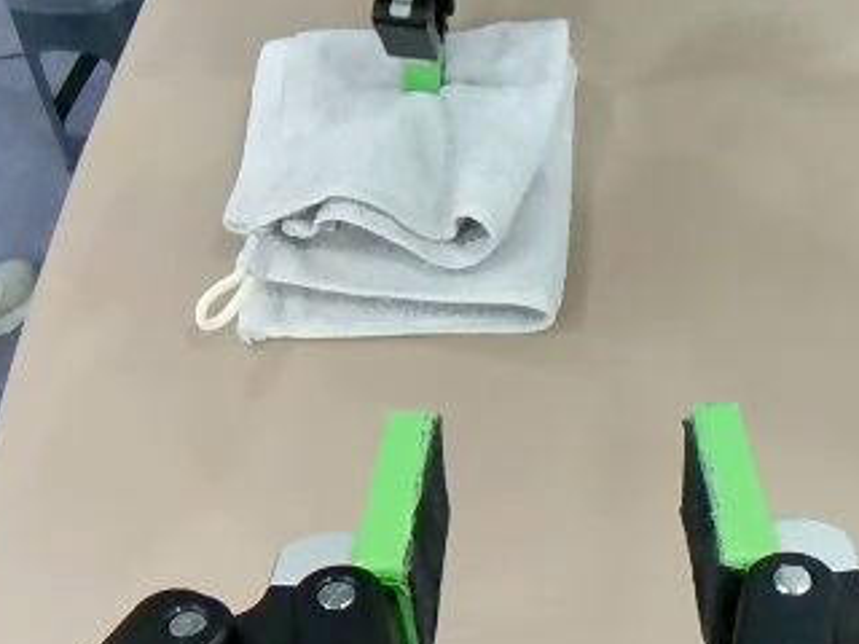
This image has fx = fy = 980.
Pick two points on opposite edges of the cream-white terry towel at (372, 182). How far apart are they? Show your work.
True size ~ 18.0 cm
Edges: (235, 188), (570, 175)
Size in the image = sqrt((570 - 235)**2 + (188 - 175)**2) = 335 px
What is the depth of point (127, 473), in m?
0.432
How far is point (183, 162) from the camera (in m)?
0.540
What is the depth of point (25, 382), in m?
0.460
